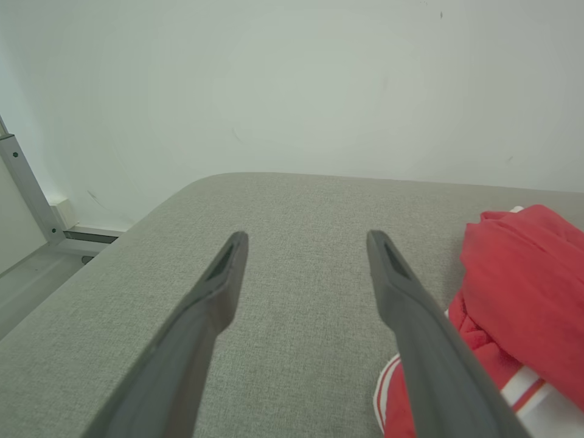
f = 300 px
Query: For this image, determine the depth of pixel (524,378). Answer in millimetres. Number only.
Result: 160
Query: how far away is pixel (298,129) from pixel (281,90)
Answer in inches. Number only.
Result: 3.3
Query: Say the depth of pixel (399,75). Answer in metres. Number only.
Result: 0.555
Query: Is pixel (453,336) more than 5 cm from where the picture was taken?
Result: Yes.
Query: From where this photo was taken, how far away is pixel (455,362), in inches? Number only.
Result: 2.3
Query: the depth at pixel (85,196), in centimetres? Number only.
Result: 84.9
